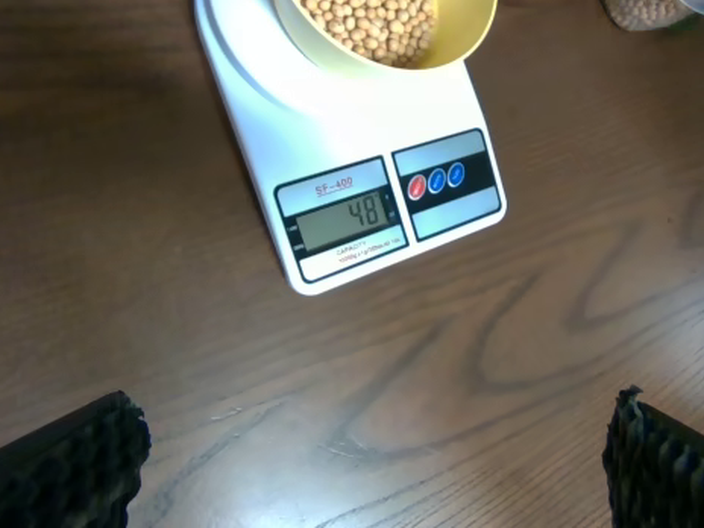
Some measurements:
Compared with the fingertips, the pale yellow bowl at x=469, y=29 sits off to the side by 4.6 centimeters to the right.
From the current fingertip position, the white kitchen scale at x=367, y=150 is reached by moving 0.7 centimeters to the left, 0.1 centimeters up and 20.9 centimeters forward.
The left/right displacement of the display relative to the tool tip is 2.2 centimeters to the left.
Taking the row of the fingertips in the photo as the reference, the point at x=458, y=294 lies above it.
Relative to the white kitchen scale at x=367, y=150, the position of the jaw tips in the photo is lower.
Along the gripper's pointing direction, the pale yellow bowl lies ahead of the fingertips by 21.2 centimeters.
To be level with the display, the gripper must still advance 18.4 centimeters.
